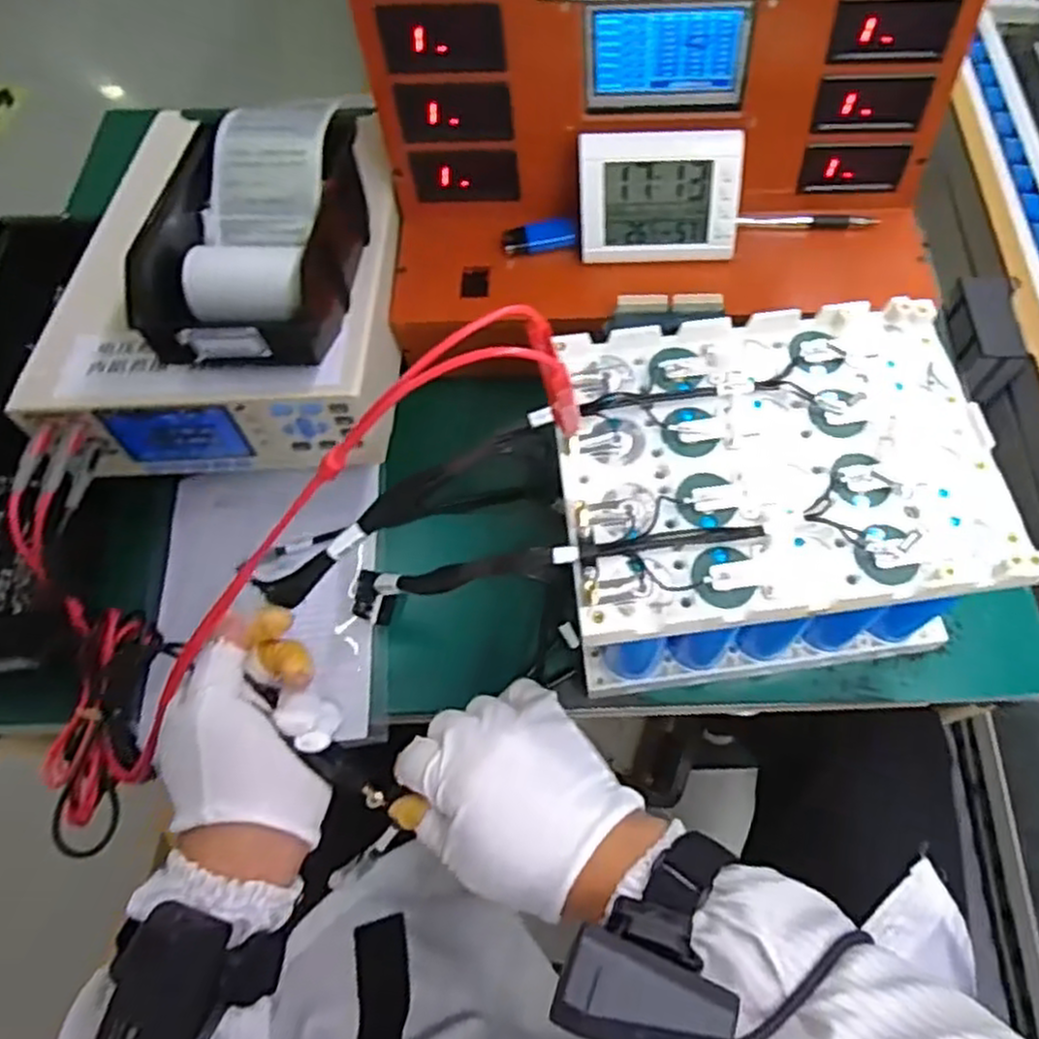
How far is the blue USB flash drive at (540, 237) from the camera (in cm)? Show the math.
Opposite edges: (501, 242), (578, 232)
Physical size ~ 5.9 cm
Size in pixels = sqrt((578 - 501)**2 + (242 - 232)**2) = 78 px
Focal length ~ 750 px
Depth = focal length * physical size / size in pixels = 750 * 5.9 / 78 = 56.7 cm
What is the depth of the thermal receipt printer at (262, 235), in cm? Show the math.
Opposite edges: (247, 108), (247, 364)
Physical size ~ 16.8 cm
Size in pixels = 364 - 108 = 256 px
Depth = focal length * physical size / size in pixels = 750 * 16.8 / 256 = 49.2 cm
